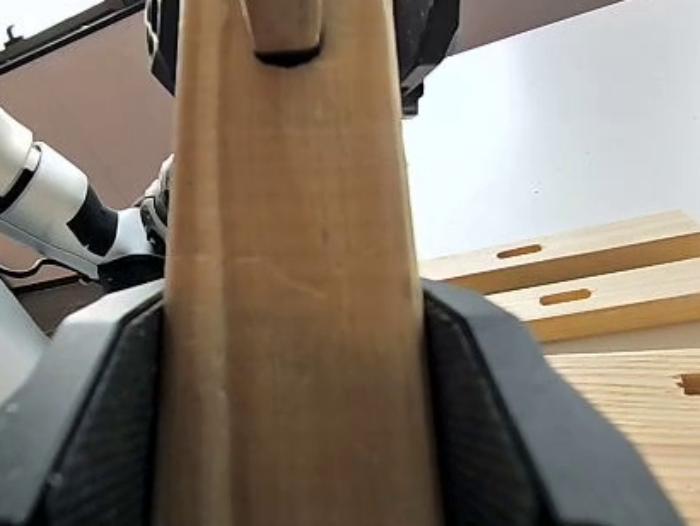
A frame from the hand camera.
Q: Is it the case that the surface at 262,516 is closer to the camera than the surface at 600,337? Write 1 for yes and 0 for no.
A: 1
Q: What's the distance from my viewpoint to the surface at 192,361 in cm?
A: 7.9
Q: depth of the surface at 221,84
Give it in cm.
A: 8.9
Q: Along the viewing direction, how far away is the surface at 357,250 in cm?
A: 8.4
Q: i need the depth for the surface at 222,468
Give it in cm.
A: 7.4
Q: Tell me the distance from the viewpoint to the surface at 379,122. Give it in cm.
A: 9.0
